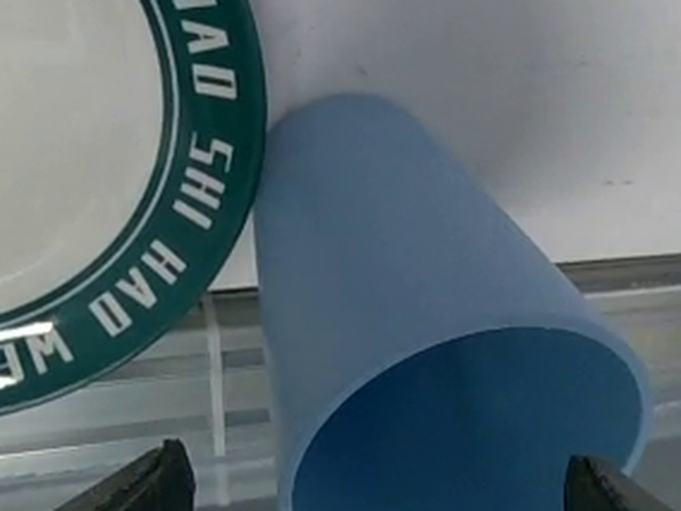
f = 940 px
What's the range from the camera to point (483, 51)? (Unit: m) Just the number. 0.291
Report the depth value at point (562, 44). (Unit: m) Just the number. 0.296
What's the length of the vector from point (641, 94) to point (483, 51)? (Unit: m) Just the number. 0.061
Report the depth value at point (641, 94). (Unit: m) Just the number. 0.313
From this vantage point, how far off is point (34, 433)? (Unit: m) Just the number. 0.333
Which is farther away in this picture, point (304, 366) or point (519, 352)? point (519, 352)
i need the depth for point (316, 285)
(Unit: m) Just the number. 0.212
